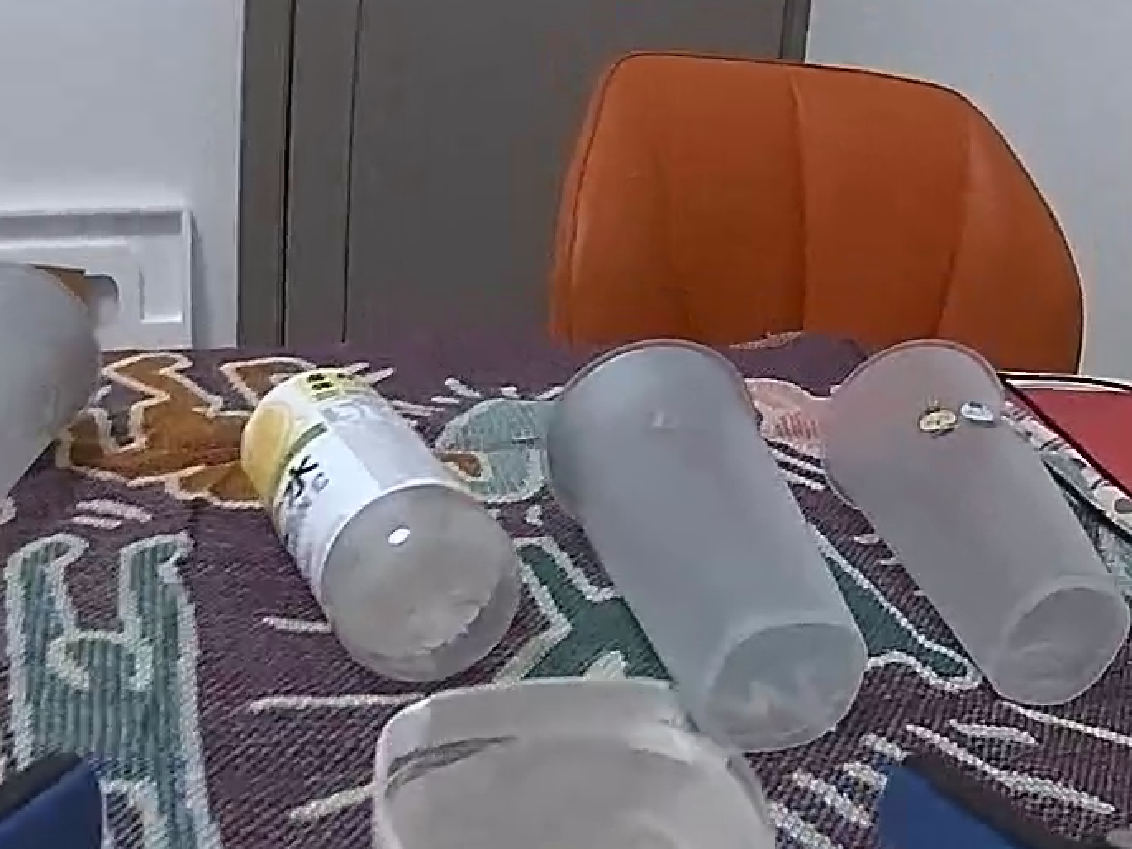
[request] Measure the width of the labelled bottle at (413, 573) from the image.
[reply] 5.4 centimeters
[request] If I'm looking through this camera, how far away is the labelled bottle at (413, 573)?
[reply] 35.8 centimeters
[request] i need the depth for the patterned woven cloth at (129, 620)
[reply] 39.0 centimeters
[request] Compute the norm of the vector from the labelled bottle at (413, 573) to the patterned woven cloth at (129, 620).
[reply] 10.3 centimeters
